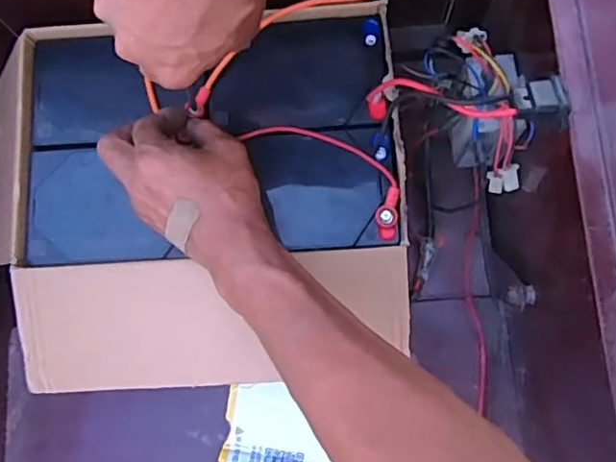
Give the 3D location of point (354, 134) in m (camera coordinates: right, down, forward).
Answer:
(0.037, -0.078, 0.492)

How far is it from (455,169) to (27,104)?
0.373 meters

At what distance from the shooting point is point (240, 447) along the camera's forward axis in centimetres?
55.0

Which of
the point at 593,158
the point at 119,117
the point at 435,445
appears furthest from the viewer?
the point at 119,117

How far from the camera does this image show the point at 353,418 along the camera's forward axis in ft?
1.070

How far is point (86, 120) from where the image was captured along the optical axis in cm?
51.9

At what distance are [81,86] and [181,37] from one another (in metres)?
0.243

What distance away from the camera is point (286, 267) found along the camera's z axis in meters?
0.397

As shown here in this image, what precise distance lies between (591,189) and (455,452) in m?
0.194

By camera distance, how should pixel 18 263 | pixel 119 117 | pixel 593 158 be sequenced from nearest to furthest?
pixel 593 158, pixel 18 263, pixel 119 117

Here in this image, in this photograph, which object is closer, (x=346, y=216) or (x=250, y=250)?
(x=250, y=250)

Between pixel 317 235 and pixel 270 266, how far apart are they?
3.85 inches

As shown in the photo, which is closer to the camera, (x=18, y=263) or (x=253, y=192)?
(x=253, y=192)

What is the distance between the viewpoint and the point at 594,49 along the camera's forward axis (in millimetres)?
408

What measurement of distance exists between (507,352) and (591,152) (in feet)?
0.746

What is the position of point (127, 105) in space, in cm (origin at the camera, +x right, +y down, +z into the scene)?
(-16.1, -11.2, 53.7)

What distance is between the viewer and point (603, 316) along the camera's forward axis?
376mm

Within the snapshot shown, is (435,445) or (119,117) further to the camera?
(119,117)

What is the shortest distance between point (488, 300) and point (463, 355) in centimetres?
5.6

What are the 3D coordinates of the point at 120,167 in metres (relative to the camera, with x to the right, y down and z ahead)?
(-0.137, -0.046, 0.443)

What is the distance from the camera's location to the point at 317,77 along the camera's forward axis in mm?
600

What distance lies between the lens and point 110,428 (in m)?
0.559

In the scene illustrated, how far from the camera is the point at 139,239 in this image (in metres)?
0.483
